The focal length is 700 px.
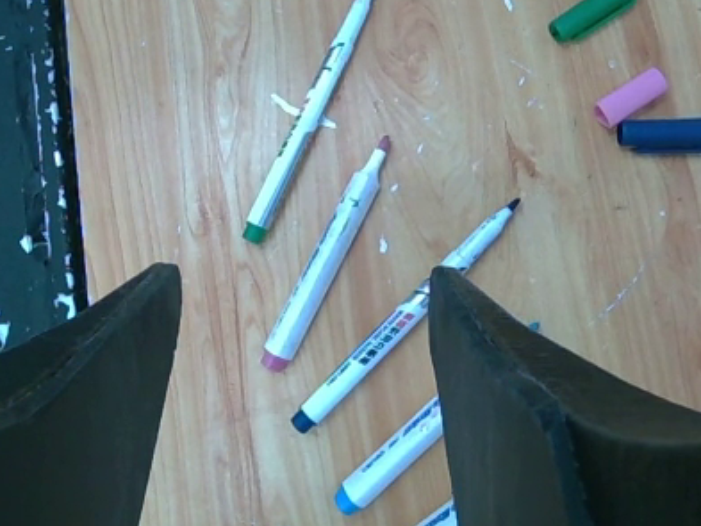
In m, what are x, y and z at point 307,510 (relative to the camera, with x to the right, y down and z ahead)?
(-0.018, 0.104, 0.303)

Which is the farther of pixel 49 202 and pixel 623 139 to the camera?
pixel 49 202

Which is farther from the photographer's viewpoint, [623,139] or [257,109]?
[257,109]

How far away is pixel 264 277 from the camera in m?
0.311

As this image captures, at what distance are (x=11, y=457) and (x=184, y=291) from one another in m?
0.243

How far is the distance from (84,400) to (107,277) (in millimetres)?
235

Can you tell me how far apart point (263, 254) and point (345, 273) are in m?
0.038

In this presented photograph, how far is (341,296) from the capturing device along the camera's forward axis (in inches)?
12.10

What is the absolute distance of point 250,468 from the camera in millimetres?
306

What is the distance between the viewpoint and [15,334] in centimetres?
31.9

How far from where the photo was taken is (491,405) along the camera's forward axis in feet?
0.318

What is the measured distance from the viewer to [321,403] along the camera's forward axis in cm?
29.6

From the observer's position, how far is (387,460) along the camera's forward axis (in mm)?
293

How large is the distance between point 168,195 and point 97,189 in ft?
0.115

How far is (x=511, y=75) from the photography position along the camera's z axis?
30.7cm

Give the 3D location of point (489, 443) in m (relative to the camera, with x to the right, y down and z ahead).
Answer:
(0.019, 0.024, 0.098)

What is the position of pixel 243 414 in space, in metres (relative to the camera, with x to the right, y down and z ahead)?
(-0.047, 0.065, 0.308)

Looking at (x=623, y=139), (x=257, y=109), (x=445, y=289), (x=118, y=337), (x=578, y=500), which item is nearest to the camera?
(x=578, y=500)

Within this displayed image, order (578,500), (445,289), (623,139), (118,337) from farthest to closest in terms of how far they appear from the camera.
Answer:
(623,139) → (445,289) → (118,337) → (578,500)

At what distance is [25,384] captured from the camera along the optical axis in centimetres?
8.5

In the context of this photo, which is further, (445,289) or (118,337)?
(445,289)

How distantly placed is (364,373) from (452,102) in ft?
0.410

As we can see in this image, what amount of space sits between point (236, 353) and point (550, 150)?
6.47 inches
